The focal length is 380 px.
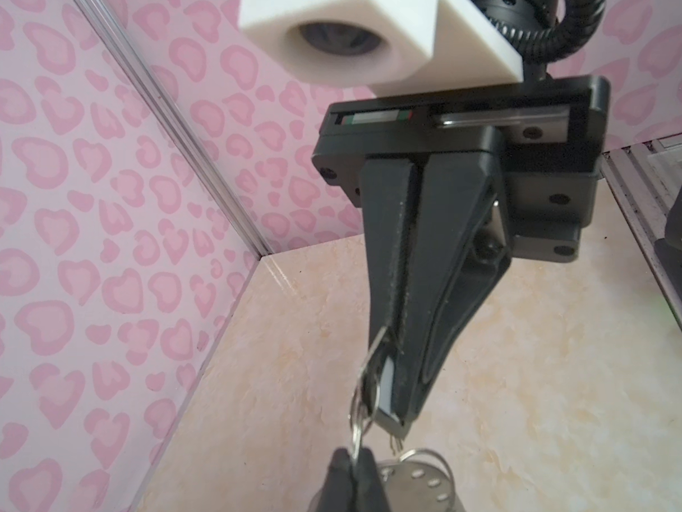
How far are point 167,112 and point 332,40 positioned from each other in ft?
2.58

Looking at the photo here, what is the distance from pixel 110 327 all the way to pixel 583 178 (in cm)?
67.2

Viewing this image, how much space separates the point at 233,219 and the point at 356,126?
786 mm

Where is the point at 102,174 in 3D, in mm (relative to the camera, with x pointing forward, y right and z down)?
(639, -397, -127)

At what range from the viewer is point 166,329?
0.69m

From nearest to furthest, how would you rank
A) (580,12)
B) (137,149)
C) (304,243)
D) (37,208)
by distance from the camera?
(580,12)
(37,208)
(137,149)
(304,243)

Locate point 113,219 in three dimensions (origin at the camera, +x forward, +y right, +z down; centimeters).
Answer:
(64.3, -38.2, -5.7)

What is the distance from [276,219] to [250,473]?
1.731ft

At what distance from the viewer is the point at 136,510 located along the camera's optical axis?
0.55 m

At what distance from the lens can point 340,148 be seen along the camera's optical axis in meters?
0.14

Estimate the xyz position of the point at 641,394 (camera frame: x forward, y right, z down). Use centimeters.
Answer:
(37.6, 30.6, 13.2)

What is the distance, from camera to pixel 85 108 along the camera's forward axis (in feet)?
2.07

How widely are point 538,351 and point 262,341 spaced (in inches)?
17.89

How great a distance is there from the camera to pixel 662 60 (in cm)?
54.6

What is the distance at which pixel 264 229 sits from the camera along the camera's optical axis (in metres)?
0.93

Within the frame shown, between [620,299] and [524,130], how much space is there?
1.468ft

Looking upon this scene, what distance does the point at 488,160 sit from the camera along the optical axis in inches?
4.42

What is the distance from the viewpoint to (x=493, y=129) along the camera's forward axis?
11.5cm

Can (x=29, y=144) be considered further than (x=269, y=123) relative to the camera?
No

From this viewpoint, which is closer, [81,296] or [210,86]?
[81,296]

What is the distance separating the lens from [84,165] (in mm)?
616

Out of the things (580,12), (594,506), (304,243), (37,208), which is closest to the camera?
(580,12)
